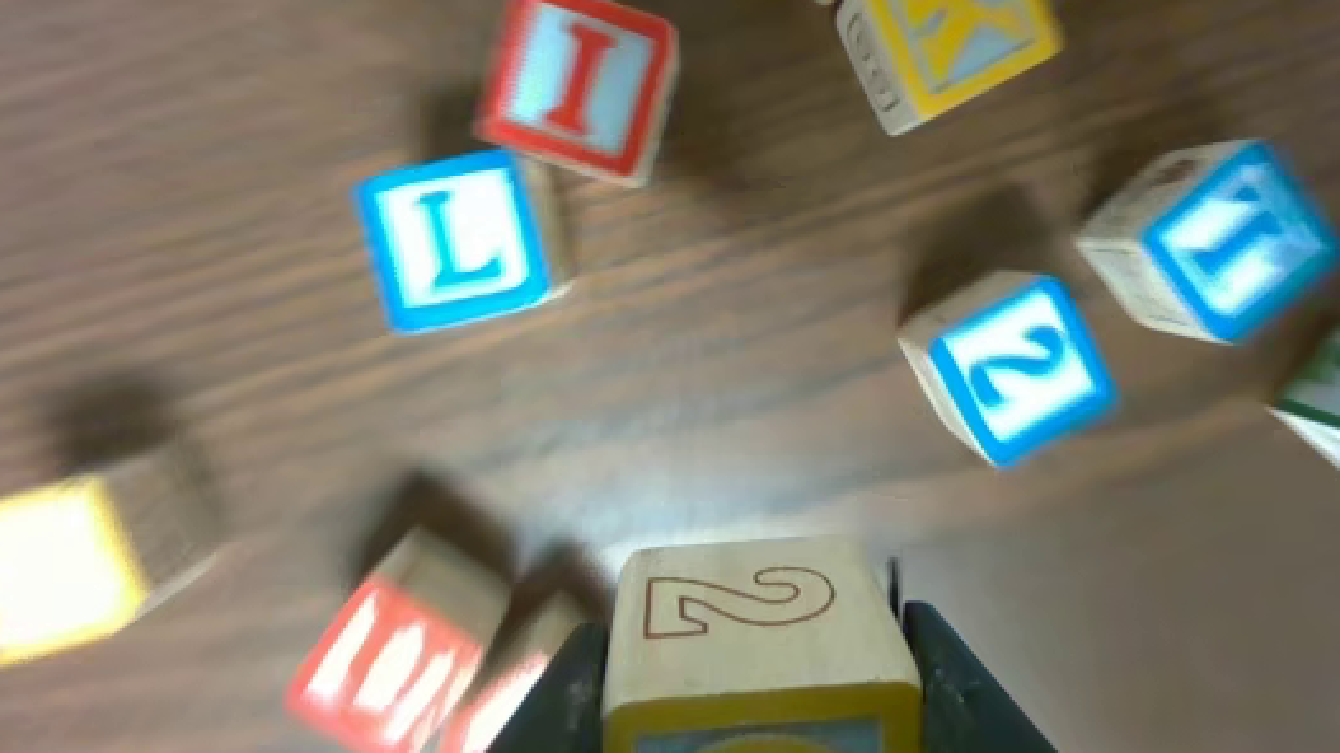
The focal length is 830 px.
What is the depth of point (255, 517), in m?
0.20
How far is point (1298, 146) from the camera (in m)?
0.19
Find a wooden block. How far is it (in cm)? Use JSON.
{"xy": [1211, 245], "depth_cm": 16.2}
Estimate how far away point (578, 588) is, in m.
0.20
